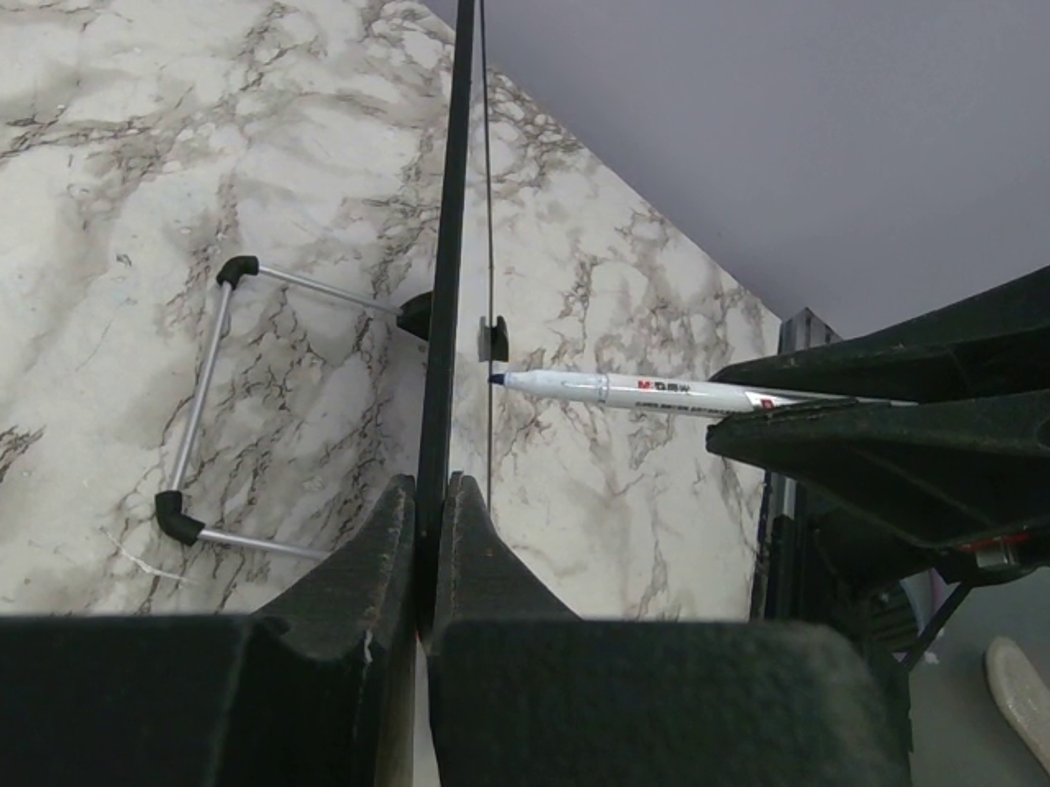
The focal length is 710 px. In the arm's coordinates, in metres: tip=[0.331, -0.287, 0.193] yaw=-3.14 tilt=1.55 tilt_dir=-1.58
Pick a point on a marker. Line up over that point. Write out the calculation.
Marker: pixel (653, 394)
Going straight down, the gripper lands at: (221, 704)
Offset right in the picture ≈ 0.066 m
Offset up in the picture ≈ 0.048 m
Picture right, in the arm's axes = (cos(yaw), sin(yaw)) = (cos(-3.14), sin(-3.14)) = (-1.000, -0.002)
Picture up, in the arm's axes = (-sin(yaw), cos(yaw)) = (0.002, -1.000)
Move = offset right * picture right + offset up * picture up = 0.066 * (-1.000, -0.002) + 0.048 * (0.002, -1.000) = (-0.066, -0.048) m
Target = tip + move = (0.331, -0.287) + (-0.066, -0.048) = (0.265, -0.335) m
Length of the move = sqrt((-0.066)^2 + (-0.048)^2) = 0.082 m
Lined up before the move (within 0.02 m)? 0.082 >= 0.02, so no
